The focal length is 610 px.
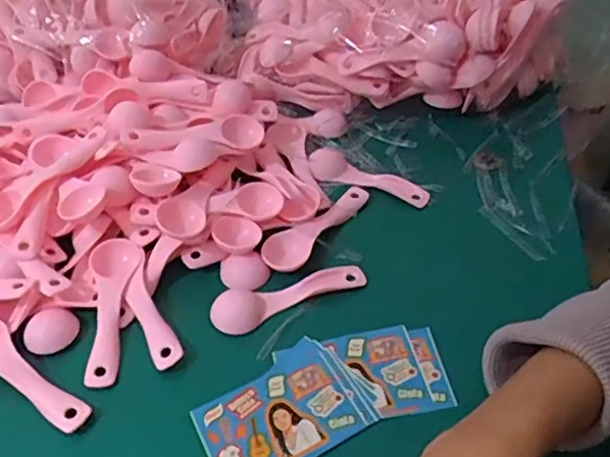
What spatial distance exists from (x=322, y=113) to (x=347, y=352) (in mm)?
255

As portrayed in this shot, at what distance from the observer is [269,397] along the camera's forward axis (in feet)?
1.257

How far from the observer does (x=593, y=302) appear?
340mm

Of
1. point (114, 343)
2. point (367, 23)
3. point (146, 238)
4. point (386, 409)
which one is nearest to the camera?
point (386, 409)

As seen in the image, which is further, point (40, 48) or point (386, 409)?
point (40, 48)

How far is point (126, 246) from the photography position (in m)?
0.454

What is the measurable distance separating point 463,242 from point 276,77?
24.4cm

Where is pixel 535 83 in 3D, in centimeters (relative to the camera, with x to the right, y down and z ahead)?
(22.1, -14.0, 59.0)

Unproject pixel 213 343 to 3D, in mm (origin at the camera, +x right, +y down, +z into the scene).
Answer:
(-61, 77, 414)

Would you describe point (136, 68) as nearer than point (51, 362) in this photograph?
No

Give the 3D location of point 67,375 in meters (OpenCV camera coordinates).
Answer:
(-0.153, 0.095, 0.398)

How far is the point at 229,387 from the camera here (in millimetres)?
390

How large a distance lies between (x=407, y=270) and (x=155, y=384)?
195 mm

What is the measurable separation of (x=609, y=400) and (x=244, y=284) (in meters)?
0.244

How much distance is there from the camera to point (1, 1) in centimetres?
56.9

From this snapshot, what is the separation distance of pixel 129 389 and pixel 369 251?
19.5 cm

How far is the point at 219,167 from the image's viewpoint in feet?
1.642

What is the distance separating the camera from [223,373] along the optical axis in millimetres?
397

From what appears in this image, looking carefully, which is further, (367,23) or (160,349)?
(367,23)

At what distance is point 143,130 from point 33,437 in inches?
9.39

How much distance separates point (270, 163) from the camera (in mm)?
523

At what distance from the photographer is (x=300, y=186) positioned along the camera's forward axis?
19.05 inches

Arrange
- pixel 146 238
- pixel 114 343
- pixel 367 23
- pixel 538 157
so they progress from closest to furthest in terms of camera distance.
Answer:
pixel 114 343 → pixel 146 238 → pixel 538 157 → pixel 367 23
